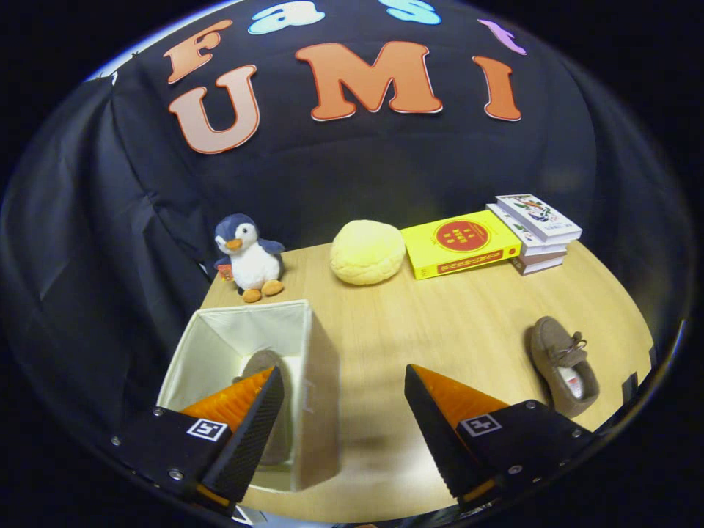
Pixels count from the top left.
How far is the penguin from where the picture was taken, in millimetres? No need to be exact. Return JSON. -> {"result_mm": 528}
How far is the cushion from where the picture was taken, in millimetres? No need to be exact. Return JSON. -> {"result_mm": 478}
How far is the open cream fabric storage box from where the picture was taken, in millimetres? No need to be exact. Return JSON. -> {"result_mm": 257}
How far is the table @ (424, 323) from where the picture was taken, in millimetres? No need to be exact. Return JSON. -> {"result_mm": 429}
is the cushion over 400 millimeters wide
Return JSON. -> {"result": false}
